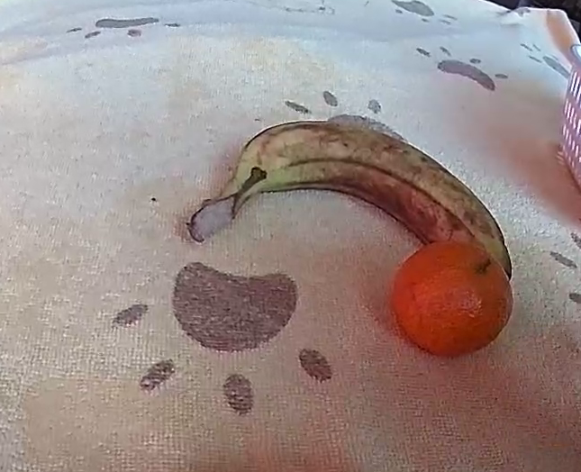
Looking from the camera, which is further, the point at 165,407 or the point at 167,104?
the point at 167,104

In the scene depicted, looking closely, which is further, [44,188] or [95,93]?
[95,93]

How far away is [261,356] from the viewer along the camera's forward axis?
170 millimetres

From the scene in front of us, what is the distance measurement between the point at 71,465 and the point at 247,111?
7.94 inches

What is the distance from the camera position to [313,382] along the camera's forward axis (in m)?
0.165

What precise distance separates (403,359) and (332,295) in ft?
0.114

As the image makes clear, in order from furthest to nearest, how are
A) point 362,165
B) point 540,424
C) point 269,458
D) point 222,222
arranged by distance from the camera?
point 362,165 > point 222,222 > point 540,424 > point 269,458

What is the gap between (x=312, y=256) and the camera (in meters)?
0.210

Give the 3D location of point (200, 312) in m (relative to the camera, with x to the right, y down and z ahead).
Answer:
(-0.030, 0.024, 0.179)

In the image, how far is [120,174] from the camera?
0.751 feet

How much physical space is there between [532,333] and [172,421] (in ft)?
0.461

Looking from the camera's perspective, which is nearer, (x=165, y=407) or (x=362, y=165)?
(x=165, y=407)

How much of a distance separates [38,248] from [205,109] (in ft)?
0.402

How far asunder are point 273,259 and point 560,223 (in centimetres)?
16.3

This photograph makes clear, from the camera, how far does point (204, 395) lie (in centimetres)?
15.5

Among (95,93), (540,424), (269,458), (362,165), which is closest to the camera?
(269,458)

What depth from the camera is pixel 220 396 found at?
15.6cm

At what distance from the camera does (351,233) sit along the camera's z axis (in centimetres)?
22.5

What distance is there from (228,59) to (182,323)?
0.636ft

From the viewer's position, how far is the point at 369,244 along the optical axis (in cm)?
22.1

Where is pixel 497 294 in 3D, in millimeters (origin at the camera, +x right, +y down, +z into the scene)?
(66, 17, 169)

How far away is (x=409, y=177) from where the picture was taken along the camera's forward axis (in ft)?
0.736

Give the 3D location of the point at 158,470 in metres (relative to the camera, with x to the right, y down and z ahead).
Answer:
(-0.036, 0.059, 0.132)
